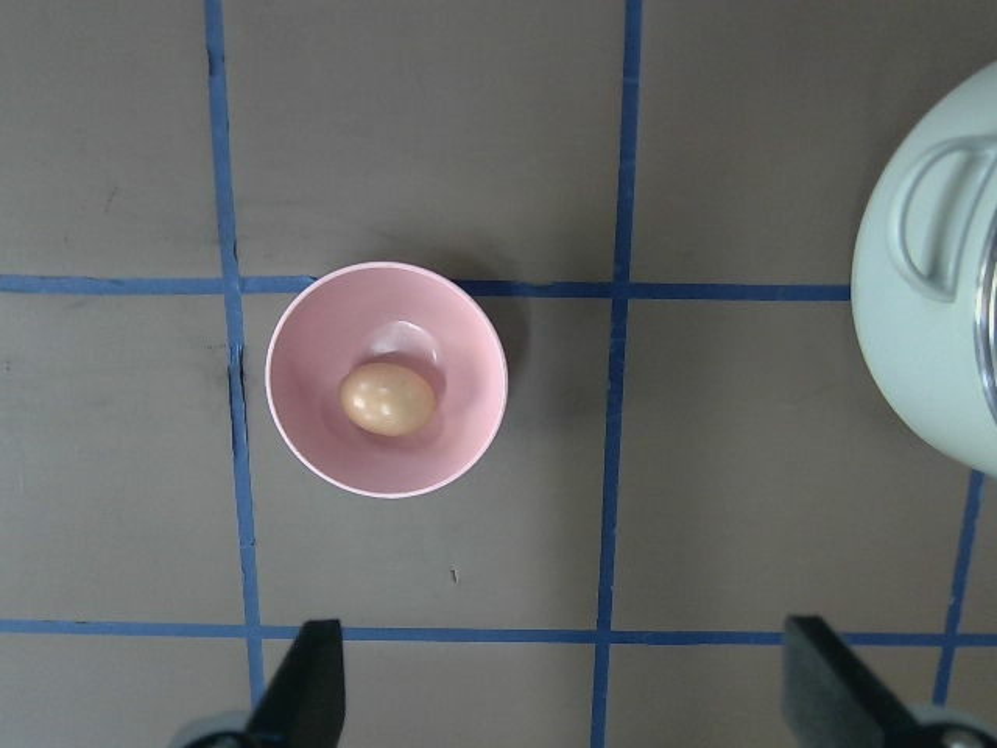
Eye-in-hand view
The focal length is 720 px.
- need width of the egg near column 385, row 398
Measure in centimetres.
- 5.7 cm.
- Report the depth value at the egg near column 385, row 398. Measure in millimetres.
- 421 mm.
